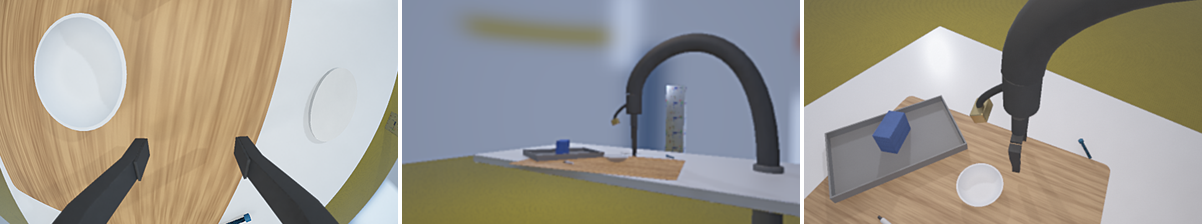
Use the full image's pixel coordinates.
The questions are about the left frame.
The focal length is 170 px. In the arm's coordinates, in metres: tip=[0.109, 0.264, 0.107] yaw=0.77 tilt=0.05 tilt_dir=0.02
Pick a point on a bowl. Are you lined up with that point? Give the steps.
Bowl: pixel (80, 72)
Where the gripper would land: (191, 136)
Offset right in the image ~ -0.092 m
Offset up in the image ~ 0.066 m
Image right, in the arm's axes = (cos(yaw), sin(yaw)) = (cos(0.77), sin(0.77)) = (0.718, 0.696)
Image up, in the arm's axes = (-sin(yaw), cos(yaw)) = (-0.696, 0.718)
Move = offset right * image right + offset up * image up = -0.092 * (0.718, 0.696) + 0.066 * (-0.696, 0.718) = (-0.112, -0.017) m
Goal = tip + move = (0.109, 0.264) + (-0.112, -0.017) = (-0.003, 0.247) m
Length of the move = sqrt((-0.112)**2 + (-0.017)**2) = 0.113 m
Lined up (within 0.02 m)? 0.113 >= 0.02, so no
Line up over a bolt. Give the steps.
Bolt: pixel (234, 222)
Where the gripper would land: (191, 136)
Offset right in the image ~ 0.057 m
Offset up in the image ~ -0.140 m
Image right, in the arm's axes = (cos(yaw), sin(yaw)) = (cos(0.77), sin(0.77)) = (0.718, 0.696)
Image up, in the arm's axes = (-sin(yaw), cos(yaw)) = (-0.696, 0.718)
Move = offset right * image right + offset up * image up = 0.057 * (0.718, 0.696) + (-0.140) * (-0.696, 0.718) = (0.138, -0.061) m
Goal = tip + move = (0.109, 0.264) + (0.138, -0.061) = (0.247, 0.203) m
Length of the move = sqrt(0.138**2 + (-0.061)**2) = 0.151 m
Already lined up (within 0.02 m)? 0.151 >= 0.02, so no
